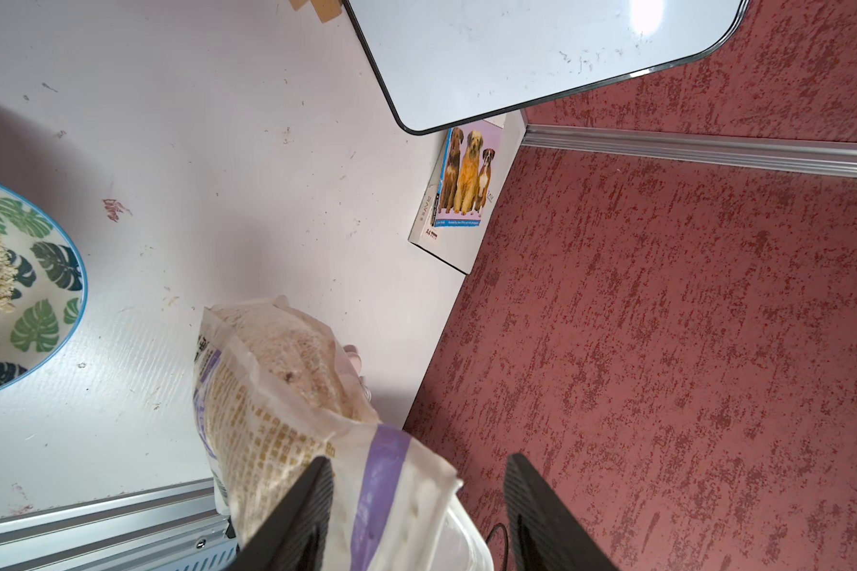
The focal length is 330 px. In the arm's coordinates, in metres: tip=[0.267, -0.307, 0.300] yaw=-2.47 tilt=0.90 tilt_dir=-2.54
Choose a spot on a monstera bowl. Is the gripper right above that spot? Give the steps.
Monstera bowl: at (35, 325)
Where the gripper would land: (126, 235)
Error right in the picture ≈ -0.064 m
Error up in the picture ≈ -0.027 m
Picture right, in the arm's axes = (cos(yaw), sin(yaw)) = (cos(-2.47), sin(-2.47)) = (-0.783, -0.622)
Picture up, in the arm's axes = (-sin(yaw), cos(yaw)) = (0.622, -0.783)
Move = error right * picture right + error up * picture up = -0.064 * (-0.783, -0.622) + (-0.027) * (0.622, -0.783) = (0.033, 0.061) m
Goal = tip + move = (0.267, -0.307) + (0.033, 0.061) = (0.300, -0.246) m
Distance to move = sqrt(0.033^2 + 0.061^2) = 0.069 m
Lined up (within 0.02 m)? 0.069 >= 0.02, so no
